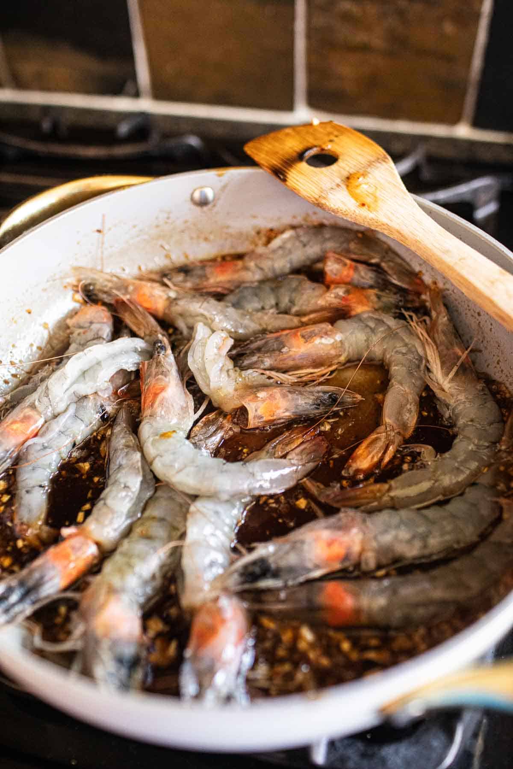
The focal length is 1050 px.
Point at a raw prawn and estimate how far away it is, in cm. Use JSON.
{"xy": [365, 541], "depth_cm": 48.1}
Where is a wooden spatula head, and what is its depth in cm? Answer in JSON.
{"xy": [337, 180], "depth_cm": 57.6}
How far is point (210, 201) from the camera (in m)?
0.633
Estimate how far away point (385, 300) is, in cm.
60.4
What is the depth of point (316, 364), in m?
0.582
